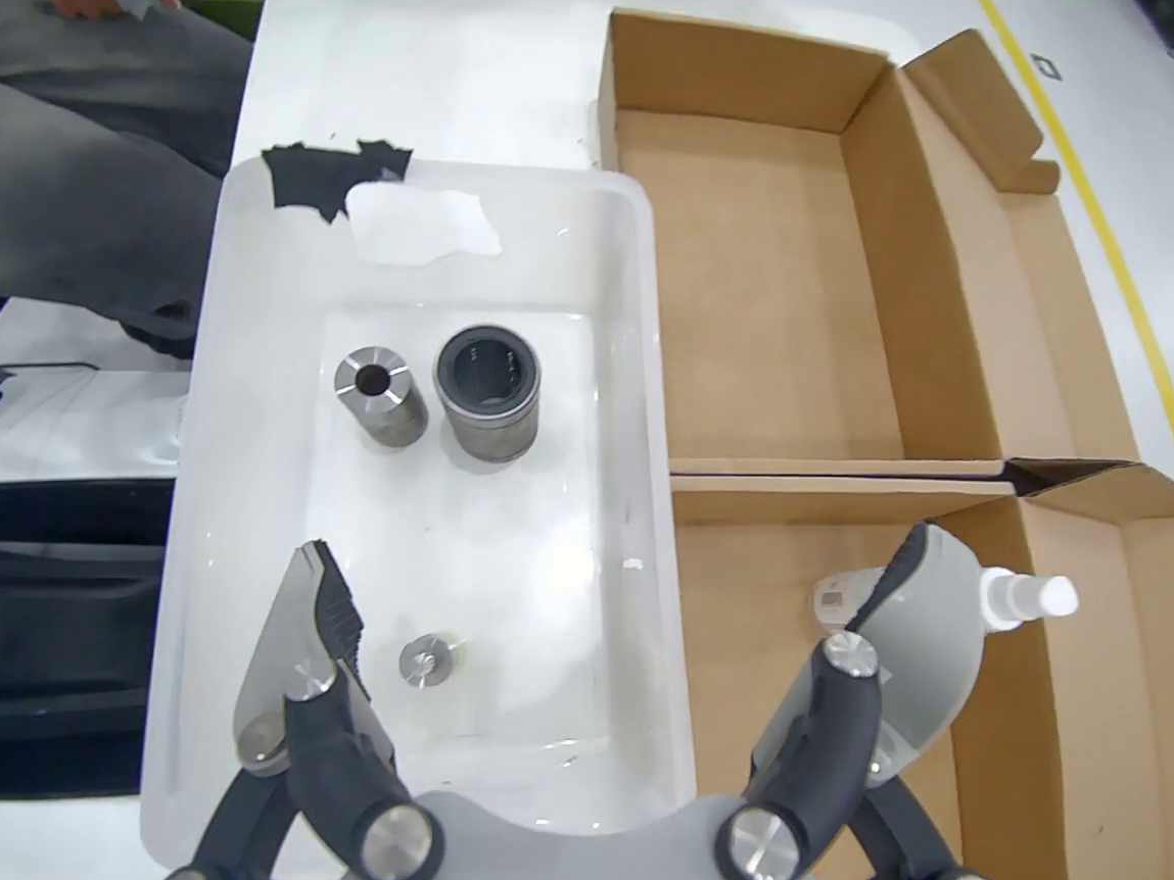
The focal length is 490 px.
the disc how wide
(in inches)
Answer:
Roughly 1.0 in.
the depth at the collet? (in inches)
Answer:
Roughly 9.7 in.
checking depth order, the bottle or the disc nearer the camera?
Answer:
The bottle.
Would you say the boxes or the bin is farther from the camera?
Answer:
The boxes.
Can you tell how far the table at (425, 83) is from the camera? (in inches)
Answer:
Roughly 13.9 in.
